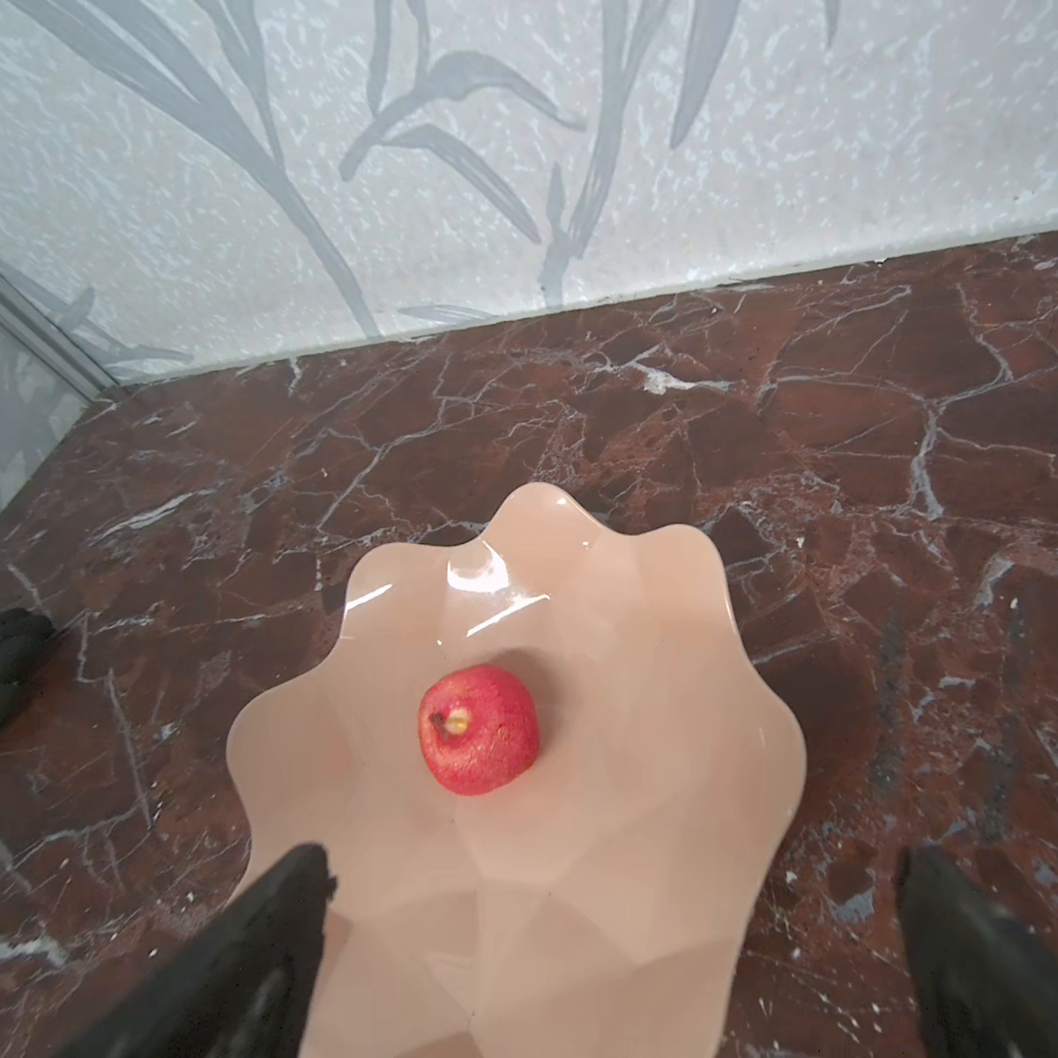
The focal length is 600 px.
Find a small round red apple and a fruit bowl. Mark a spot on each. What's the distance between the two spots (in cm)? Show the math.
Small round red apple: pixel (476, 707), depth: about 26.9 cm
Fruit bowl: pixel (540, 912), depth: about 25.6 cm
Difference in the image plane: about 8.5 cm
Depth difference = 26.9 - 25.6 = 1.3 cm
Distance = sqrt(difference in the image plane^2 + depth difference^2) = sqrt(8.5^2 + 1.3^2) = 8.6 cm
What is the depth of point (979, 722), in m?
0.26
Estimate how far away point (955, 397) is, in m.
0.36
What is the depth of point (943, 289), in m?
0.41
